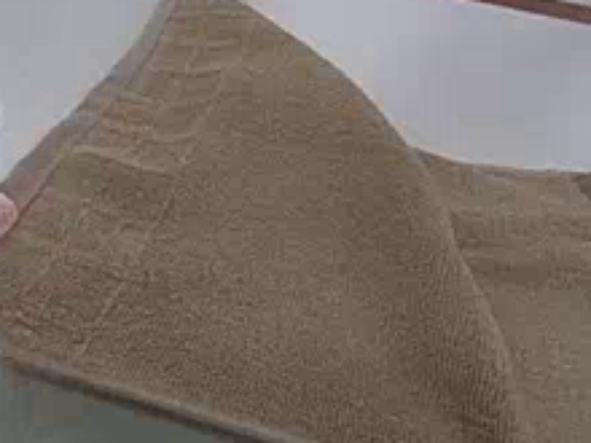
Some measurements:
how far away is pixel (514, 264) from pixel (449, 170)
(Unit: mm) Answer in a sentence. The segment joining pixel (449, 170) and pixel (514, 264) has a length of 69 millimetres.
Which one's nearer, pixel (514, 264) or pixel (283, 428)? Answer in a sentence. When pixel (514, 264) and pixel (283, 428) are compared by distance to the camera, the closer is pixel (283, 428).
Out of pixel (73, 331) and pixel (286, 248), which one is the farther away? Answer in a sentence. When pixel (73, 331) and pixel (286, 248) are compared by camera distance, the farther is pixel (286, 248).
What's the camera depth reading for pixel (449, 170) (mm)? Answer in a sentence. The distance from the camera to pixel (449, 170) is 349 millimetres.
What is the direct line distance between pixel (283, 428) and pixel (286, 248) (mm)? Answer in a sentence. The 3D distance between pixel (283, 428) and pixel (286, 248) comes to 87 millimetres.
